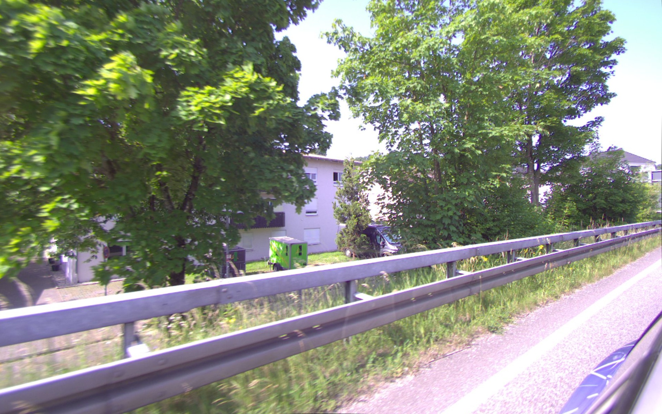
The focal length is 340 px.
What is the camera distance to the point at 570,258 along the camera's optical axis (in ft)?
22.9

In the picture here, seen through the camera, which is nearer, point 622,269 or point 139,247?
point 139,247

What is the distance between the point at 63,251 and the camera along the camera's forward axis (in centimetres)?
1238

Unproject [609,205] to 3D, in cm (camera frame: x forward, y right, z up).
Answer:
(1744, 1443, -10)

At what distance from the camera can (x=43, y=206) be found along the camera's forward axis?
3.77 m

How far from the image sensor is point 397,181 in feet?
27.8

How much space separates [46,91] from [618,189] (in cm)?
2131

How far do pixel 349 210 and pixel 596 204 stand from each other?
13949 mm

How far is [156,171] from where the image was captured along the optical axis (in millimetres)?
5661

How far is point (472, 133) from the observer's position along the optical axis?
8.45 m

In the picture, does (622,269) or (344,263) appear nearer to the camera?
(622,269)

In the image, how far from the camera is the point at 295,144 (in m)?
5.30

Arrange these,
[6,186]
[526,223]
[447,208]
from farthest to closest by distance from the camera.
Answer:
1. [526,223]
2. [447,208]
3. [6,186]

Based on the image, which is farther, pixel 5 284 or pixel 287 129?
pixel 5 284

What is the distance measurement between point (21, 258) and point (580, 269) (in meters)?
9.25

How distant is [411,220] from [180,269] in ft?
65.0

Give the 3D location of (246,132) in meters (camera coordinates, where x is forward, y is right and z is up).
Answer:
(6.69, -1.58, 1.32)

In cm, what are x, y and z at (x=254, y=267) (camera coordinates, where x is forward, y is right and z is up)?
(2288, -482, -415)

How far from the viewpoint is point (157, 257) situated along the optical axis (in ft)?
15.0

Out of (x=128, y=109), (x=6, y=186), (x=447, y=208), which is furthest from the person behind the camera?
(x=447, y=208)

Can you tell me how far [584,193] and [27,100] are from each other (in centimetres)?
2165

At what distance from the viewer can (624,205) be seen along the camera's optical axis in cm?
1672

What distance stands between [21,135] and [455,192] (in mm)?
8425
